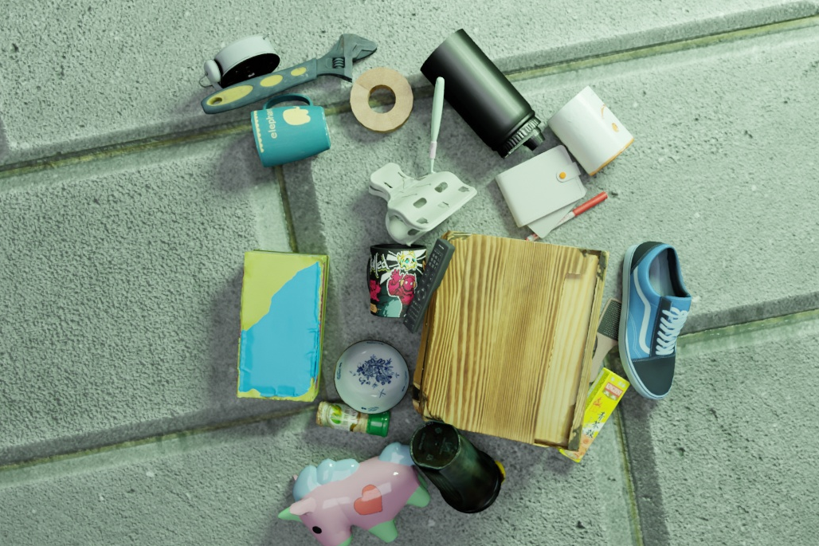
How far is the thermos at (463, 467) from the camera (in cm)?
105.0
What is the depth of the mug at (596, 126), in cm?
108.1
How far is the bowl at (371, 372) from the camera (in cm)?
111.5
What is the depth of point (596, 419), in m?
1.115
